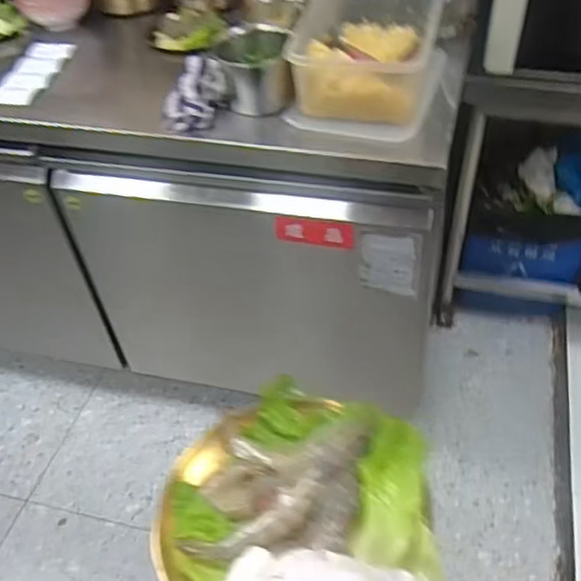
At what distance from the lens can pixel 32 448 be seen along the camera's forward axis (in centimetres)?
158.5

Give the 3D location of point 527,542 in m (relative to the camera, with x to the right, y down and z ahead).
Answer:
(0.502, 0.535, 1.338)

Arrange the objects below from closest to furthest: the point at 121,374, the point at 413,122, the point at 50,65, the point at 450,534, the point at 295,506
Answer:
the point at 295,506 < the point at 413,122 < the point at 50,65 < the point at 450,534 < the point at 121,374

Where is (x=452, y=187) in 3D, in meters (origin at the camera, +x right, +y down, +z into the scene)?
(0.372, -0.237, 1.487)

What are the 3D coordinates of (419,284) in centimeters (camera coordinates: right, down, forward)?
(22.7, -1.1, 113.1)

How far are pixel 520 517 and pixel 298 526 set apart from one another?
1.178 m

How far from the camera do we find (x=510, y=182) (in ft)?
5.004

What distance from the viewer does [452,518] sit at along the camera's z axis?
1.385m

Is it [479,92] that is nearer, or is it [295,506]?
[295,506]

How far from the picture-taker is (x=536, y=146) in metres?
1.553

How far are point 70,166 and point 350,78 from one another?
54.1 centimetres

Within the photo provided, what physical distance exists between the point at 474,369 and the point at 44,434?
1.096 metres

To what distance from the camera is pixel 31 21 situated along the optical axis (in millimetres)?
1342

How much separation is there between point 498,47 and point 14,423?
1.396m

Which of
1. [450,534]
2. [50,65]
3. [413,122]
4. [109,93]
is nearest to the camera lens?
[413,122]

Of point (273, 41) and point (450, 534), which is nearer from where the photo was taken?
point (273, 41)

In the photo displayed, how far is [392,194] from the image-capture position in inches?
40.89

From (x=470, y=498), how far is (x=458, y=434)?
0.569 ft

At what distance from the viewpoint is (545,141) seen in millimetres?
1550

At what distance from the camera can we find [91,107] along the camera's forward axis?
4.902ft

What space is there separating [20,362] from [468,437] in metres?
1.185

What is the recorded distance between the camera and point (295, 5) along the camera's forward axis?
1.067m

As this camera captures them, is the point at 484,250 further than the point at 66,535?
Yes
